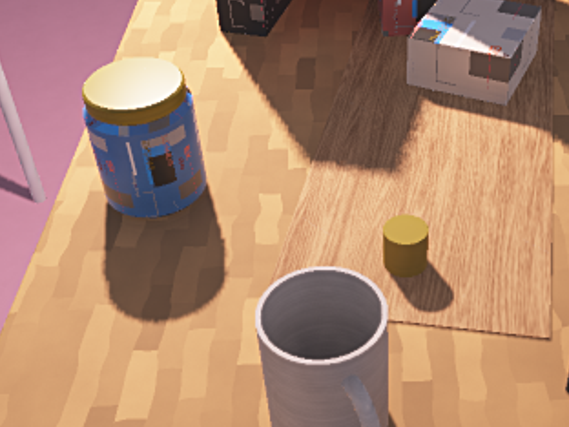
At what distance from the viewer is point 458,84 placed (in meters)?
0.811

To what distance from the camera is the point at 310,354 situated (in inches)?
22.19

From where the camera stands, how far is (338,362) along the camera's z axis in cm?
46.2

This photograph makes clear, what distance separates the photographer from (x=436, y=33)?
807 mm

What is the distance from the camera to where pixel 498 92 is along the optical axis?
0.794 m

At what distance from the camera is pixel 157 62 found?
0.699 metres

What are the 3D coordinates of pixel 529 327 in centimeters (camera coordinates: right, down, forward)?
(17.1, 7.9, 59.5)

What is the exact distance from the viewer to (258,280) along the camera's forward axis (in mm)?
656

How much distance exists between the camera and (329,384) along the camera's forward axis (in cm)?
47.3

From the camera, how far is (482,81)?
2.611 feet
